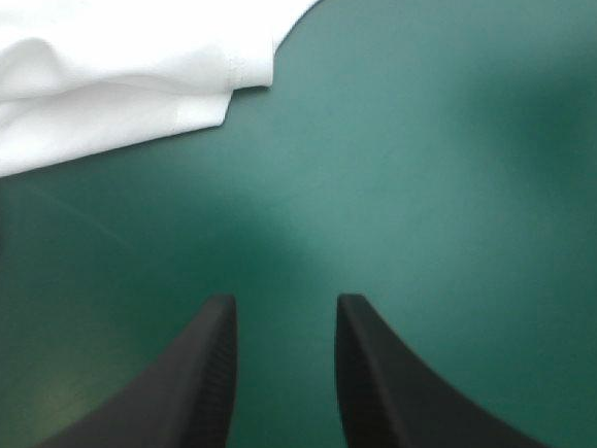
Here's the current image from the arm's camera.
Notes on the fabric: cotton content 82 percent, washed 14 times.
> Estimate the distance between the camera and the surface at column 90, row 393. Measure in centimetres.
24.6
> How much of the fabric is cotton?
The fabric is 82 percent cotton.
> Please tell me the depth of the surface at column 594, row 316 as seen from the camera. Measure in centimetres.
27.0
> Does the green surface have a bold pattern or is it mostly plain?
Mostly plain, with faint lighter streaks
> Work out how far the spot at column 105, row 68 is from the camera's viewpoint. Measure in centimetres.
21.8
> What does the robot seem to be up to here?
It may be getting ready to pick up or fold a piece of fabric.
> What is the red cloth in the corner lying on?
The cloth is white, on a green surface.
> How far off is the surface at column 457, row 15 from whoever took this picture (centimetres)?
26.0
